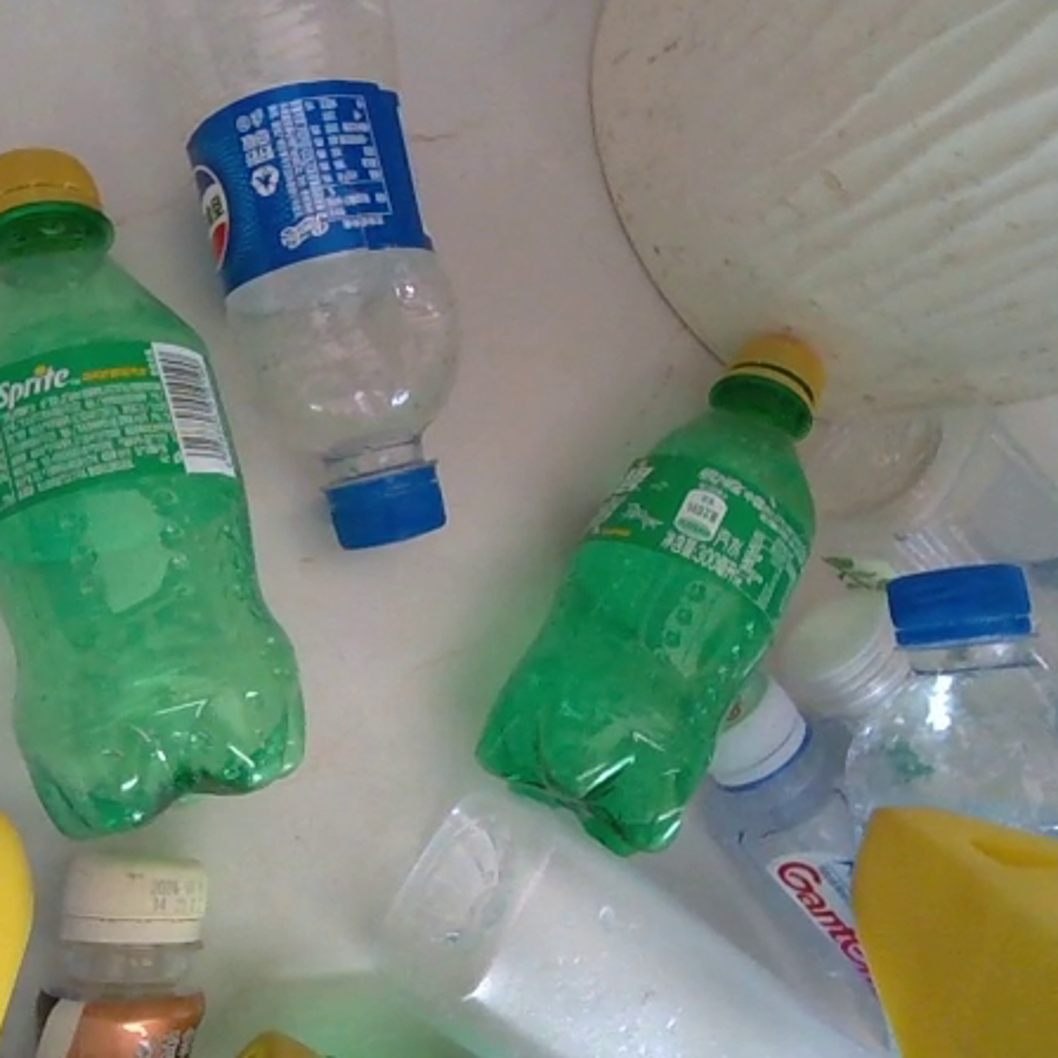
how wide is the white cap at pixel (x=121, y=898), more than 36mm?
nope

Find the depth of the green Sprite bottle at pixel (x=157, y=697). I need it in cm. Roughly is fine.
I'd say 18cm.

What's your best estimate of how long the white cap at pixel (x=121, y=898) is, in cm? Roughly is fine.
Estimated 3cm.

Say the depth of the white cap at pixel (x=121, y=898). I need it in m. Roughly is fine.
It's 0.20m away.

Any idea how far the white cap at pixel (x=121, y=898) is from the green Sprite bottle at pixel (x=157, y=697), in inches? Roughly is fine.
~2in

